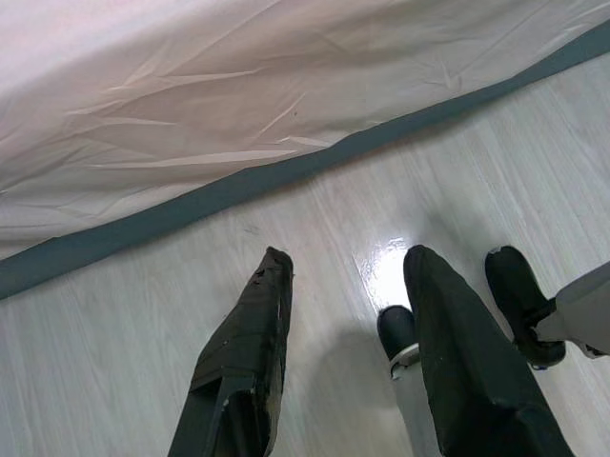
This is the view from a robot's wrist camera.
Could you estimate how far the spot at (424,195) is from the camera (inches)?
approximately 26.3 inches
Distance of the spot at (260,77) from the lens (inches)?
approximately 13.6 inches
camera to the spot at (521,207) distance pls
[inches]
approximately 25.9 inches
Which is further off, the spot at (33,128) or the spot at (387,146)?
the spot at (387,146)
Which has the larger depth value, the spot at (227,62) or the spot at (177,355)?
the spot at (177,355)
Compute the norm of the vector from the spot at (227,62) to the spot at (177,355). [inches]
approximately 20.5 inches
